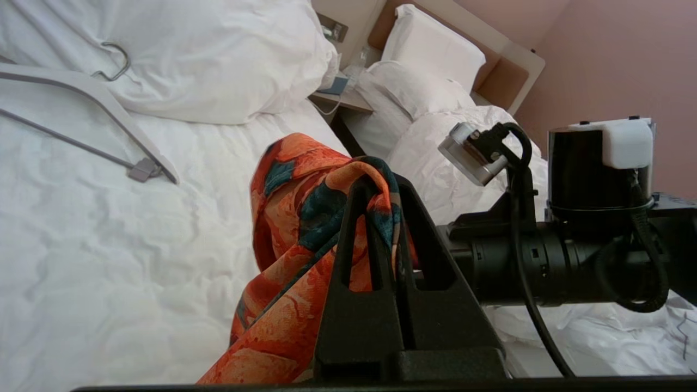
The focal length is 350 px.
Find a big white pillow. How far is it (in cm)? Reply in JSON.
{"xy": [218, 60], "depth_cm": 80.1}
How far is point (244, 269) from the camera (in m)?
0.571
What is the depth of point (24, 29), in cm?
65.0
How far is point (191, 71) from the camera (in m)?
0.775
